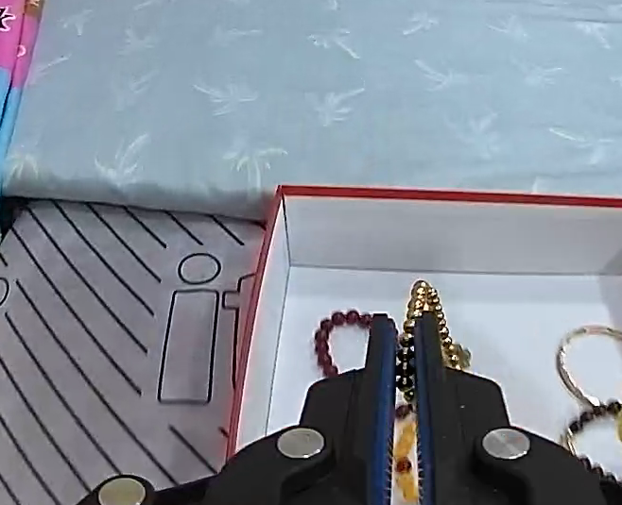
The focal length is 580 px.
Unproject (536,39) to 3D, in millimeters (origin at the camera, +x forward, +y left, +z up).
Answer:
(478, -204, 195)

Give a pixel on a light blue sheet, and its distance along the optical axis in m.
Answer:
(451, 39), 0.473 m

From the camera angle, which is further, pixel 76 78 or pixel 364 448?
pixel 76 78

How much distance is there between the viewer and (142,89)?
424 mm

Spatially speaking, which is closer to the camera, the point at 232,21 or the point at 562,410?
the point at 562,410

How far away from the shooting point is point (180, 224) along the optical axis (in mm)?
379

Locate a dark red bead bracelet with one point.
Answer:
[342, 328]

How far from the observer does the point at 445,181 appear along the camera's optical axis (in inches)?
13.87

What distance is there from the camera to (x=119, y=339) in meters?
0.32

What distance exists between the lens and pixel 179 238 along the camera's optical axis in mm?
371

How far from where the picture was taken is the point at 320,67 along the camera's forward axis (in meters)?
0.44

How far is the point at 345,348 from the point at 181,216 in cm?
14.6

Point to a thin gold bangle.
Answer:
[597, 343]

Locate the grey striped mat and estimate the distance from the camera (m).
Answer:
(101, 322), 0.328 m

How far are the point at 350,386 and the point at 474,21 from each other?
19.13 inches

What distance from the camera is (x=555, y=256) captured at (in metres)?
0.33

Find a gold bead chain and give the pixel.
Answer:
[437,312]

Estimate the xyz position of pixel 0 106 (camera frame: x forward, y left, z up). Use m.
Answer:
(0.393, 0.243, 0.103)

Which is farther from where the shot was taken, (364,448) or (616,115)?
(616,115)

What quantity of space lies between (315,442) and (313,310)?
0.25 metres

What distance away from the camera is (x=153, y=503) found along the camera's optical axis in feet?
0.24

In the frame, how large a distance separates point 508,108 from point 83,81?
337 millimetres
